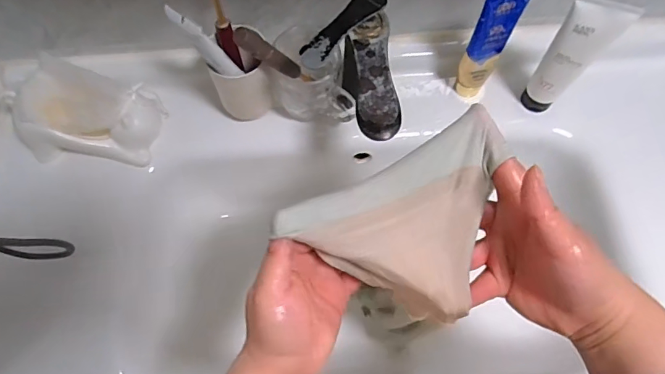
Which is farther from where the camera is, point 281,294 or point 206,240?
point 206,240

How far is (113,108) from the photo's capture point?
0.509 m

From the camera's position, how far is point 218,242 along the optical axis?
0.590m

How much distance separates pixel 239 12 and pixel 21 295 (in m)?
0.400

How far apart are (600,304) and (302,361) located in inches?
7.61

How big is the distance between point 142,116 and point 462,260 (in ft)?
1.312

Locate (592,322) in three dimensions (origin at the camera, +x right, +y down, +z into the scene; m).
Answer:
(0.166, 0.087, 0.293)

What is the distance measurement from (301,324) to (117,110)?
35.0 centimetres

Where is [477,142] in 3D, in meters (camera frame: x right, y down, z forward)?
(0.101, -0.031, 0.321)

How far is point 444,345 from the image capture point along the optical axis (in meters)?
0.560

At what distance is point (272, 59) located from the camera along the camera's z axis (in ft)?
1.519

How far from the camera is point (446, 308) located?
305 mm

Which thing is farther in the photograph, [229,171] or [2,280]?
[229,171]

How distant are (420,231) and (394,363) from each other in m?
0.317

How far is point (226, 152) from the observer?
1.962ft

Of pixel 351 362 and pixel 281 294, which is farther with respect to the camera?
pixel 351 362

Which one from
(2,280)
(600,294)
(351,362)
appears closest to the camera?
(600,294)

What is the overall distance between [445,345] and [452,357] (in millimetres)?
16

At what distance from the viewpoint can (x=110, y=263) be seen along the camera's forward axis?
529 mm

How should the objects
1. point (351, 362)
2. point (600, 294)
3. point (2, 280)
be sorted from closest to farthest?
point (600, 294)
point (2, 280)
point (351, 362)

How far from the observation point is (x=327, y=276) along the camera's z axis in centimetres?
35.5

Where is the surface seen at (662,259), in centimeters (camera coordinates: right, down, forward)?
(44.1, 9.8, 61.8)

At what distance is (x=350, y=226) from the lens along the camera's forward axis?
0.309 metres
